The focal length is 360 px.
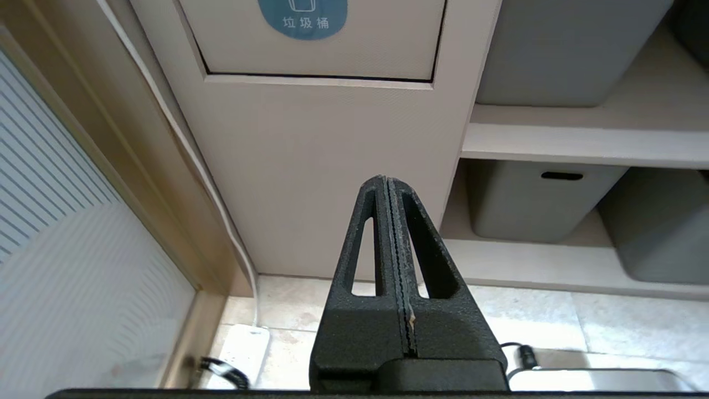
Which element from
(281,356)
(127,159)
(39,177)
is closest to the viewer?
(39,177)

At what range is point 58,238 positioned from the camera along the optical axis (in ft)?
1.475

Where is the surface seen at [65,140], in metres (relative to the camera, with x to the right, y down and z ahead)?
(-0.356, -0.077, 0.440)

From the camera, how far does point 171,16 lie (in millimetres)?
418

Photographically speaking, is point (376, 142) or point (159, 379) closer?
point (376, 142)

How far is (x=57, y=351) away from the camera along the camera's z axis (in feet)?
1.519

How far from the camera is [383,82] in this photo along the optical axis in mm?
483

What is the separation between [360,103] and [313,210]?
0.878ft

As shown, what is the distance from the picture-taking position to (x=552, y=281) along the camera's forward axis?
2.869ft

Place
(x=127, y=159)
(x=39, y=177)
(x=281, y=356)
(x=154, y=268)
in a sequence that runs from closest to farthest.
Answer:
1. (x=39, y=177)
2. (x=127, y=159)
3. (x=154, y=268)
4. (x=281, y=356)

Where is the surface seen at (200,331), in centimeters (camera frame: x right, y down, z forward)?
(-35.1, 29.4, 81.9)

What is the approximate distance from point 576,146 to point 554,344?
0.495 meters

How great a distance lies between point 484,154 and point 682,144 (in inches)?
12.47

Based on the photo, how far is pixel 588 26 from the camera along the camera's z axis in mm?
506

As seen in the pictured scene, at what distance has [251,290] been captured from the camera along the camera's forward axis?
899 millimetres

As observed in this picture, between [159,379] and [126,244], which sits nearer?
[126,244]

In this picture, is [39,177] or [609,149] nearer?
[39,177]

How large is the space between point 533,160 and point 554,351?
1.633ft

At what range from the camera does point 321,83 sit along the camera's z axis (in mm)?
482

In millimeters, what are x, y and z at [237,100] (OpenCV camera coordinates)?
(-165, -144, 508)

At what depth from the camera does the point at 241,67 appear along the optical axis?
0.484 meters

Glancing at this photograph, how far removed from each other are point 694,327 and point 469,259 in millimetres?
531

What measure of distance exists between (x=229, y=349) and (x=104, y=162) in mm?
528
